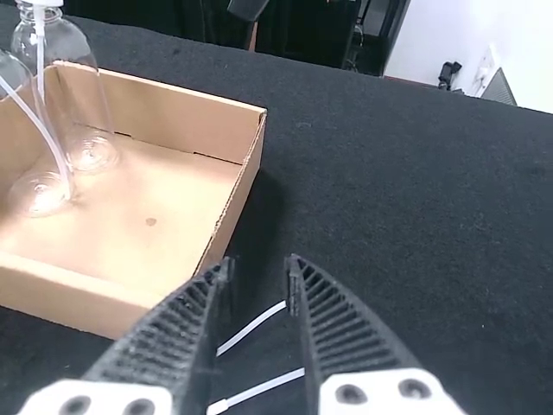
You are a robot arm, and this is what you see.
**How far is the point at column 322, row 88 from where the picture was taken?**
0.446 m

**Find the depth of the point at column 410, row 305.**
0.274 m

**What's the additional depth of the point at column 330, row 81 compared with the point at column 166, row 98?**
0.145 m

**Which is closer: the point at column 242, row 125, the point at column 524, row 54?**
the point at column 242, row 125

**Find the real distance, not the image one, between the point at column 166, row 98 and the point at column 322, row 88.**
0.201 m

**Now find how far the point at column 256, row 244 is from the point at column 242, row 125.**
0.092 m

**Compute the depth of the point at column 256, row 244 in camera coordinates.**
0.297 m

